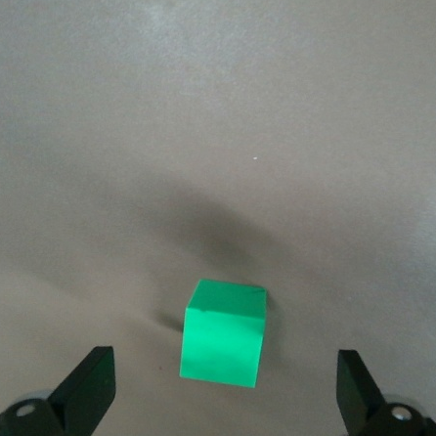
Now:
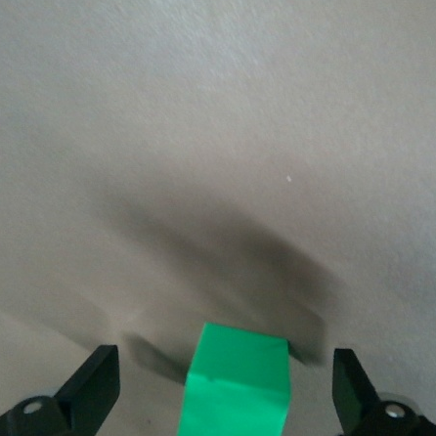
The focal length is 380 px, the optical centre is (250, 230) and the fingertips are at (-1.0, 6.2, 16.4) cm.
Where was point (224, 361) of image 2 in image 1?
[213, 303]
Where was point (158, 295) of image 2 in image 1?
[157, 265]
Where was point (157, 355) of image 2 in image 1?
[161, 312]
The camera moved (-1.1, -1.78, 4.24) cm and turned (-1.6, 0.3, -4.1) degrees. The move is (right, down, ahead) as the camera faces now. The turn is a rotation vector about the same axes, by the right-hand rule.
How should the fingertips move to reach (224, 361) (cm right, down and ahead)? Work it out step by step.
Same point in image 1: (213, 303)
Lens distortion: small
Without the rotation = (213, 303) rotated by (1.6, -0.3, 4.1) degrees = (206, 289)
Parallax in y = 289 − 361 = -72 px
Pixels from centre = 289 − 230 = 59 px
Depth = (focal length × move down − pixels from centre × move ahead) / parallax = (380 × (-1.78) − 59 × 4.24) / (-72) = (-676.4 − 250.16) / (-72) = -926.56 / (-72) = 12.9 cm
Right of the camera = (x − centre x) × depth / focal length = (224 − 250) × 12.9 / 380 = -0.9 cm
Down from the camera = (y − centre y) × depth / focal length = (361 − 230) × 12.9 / 380 = 4.4 cm
Offset = (right, down, depth) − fingertips = (-0.9, 4.4, 12.9) − (-1.0, 6.2, 16.4) = (0.1, -1.8, -3.5) cm
Between the fingers? no
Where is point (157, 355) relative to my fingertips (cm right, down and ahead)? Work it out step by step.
Same point in image 1: (161, 312)
Lens distortion: small
Without the rotation = (161, 312) rotated by (1.6, -0.3, 4.1) degrees = (154, 294)
Parallax in y = 294 − 355 = -61 px
Pixels from centre = 294 − 230 = 64 px
Depth = (focal length × move down − pixels from centre × move ahead) / parallax = (380 × (-1.78) − 64 × 4.24) / (-61) = (-676.4 − 271.36) / (-61) = -947.76 / (-61) = 15.5 cm
Right of the camera = (x − centre x) × depth / focal length = (157 − 250) × 15.5 / 380 = -3.8 cm
Down from the camera = (y − centre y) × depth / focal length = (355 − 230) × 15.5 / 380 = 5.1 cm
Offset = (right, down, depth) − fingertips = (-3.8, 5.1, 15.5) − (-1.0, 6.2, 16.4) = (-2.8, -1.1, -0.9) cm
Between the fingers? maybe
